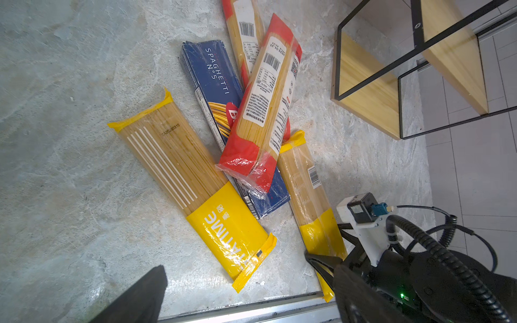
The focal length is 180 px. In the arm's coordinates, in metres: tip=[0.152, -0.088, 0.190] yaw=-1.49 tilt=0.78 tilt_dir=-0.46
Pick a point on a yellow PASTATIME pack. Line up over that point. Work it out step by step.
Yellow PASTATIME pack: pixel (195, 182)
Going straight down, the gripper lands at: (196, 229)
Gap right in the picture ≈ -0.004 m
Gap up in the picture ≈ 0.058 m
Picture right, in the arm's axes = (cos(yaw), sin(yaw)) = (cos(-1.49), sin(-1.49)) = (0.081, -0.997)
Picture up, in the arm's axes = (-sin(yaw), cos(yaw)) = (0.997, 0.081)
Move = gap right · picture right + gap up · picture up = -0.004 · (0.081, -0.997) + 0.058 · (0.997, 0.081) = (0.058, 0.009) m
Target = tip + move = (0.152, -0.088) + (0.058, 0.009) = (0.210, -0.079) m
Length of the move = √(0.058² + 0.009²) = 0.059 m
Lined up before the move (within 0.02 m)? 0.059 ≥ 0.02, so no
